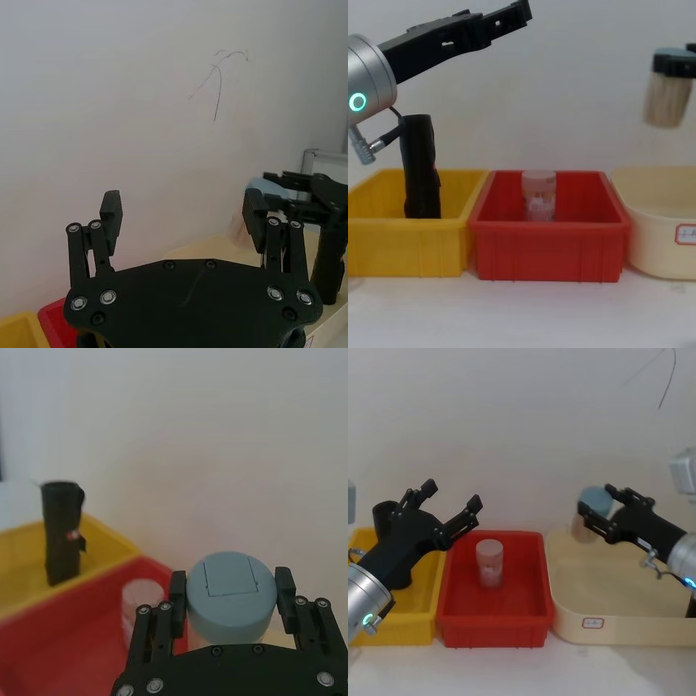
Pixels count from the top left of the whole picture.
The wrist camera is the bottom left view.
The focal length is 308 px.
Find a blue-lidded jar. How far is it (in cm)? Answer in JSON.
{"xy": [227, 598], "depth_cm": 15.7}
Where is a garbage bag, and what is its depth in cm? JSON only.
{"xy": [61, 531], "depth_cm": 41.3}
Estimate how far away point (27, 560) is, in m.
0.480
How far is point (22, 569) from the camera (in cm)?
46.8
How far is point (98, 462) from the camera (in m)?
0.569
